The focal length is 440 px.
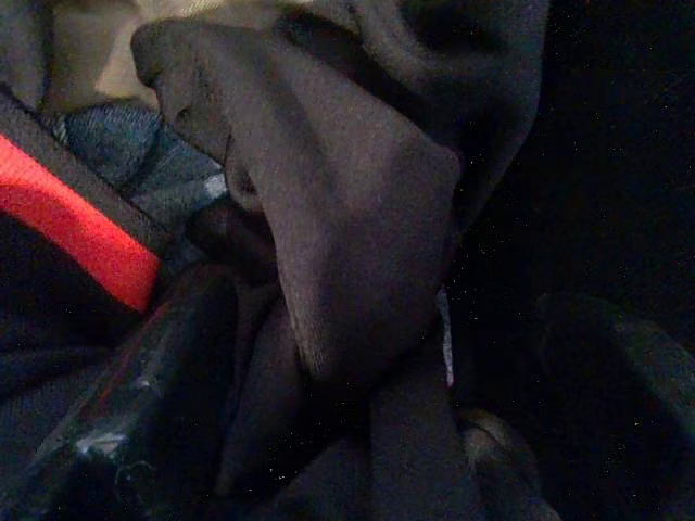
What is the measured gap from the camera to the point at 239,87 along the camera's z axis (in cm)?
9.3

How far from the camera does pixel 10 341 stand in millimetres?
90

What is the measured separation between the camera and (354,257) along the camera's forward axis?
0.08 metres

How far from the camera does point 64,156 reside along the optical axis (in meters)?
0.10

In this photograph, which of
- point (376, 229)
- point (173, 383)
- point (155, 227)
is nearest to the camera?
point (173, 383)

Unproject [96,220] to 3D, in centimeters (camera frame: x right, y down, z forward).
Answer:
(-6.3, -1.0, 10.8)

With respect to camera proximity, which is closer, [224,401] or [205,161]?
[224,401]

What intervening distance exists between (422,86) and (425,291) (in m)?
0.04

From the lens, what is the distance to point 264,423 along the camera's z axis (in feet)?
0.28

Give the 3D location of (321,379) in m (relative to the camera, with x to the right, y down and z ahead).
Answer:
(-0.006, 0.023, 0.085)

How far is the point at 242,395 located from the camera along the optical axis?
0.295 ft

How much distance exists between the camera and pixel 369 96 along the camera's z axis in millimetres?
90

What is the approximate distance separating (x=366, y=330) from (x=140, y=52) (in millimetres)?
89

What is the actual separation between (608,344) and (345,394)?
4.9 cm

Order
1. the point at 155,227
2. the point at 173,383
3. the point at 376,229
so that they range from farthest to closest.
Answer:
the point at 155,227 > the point at 376,229 > the point at 173,383

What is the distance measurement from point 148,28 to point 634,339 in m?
0.13

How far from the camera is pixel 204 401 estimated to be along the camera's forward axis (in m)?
0.08

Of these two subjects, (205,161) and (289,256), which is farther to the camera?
(205,161)

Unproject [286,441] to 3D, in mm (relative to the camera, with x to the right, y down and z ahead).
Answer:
(-13, 35, 86)

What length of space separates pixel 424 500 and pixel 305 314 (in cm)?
3.5

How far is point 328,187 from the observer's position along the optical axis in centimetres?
8.5
